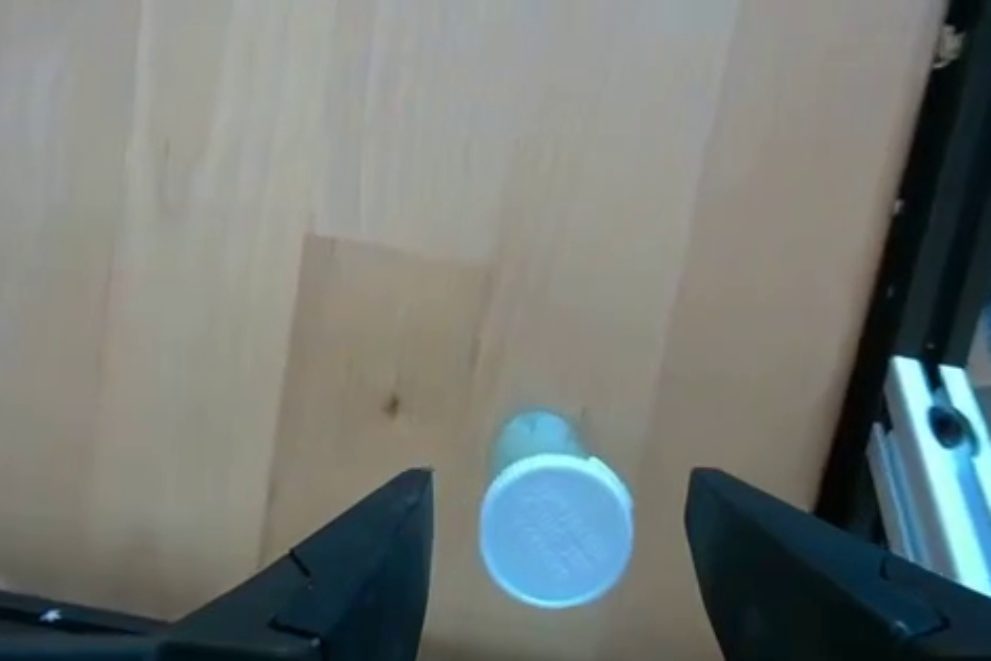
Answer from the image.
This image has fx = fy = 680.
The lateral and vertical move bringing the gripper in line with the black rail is four inches right and one inch up.
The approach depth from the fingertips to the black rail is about three inches.
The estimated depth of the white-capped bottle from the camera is five inches.
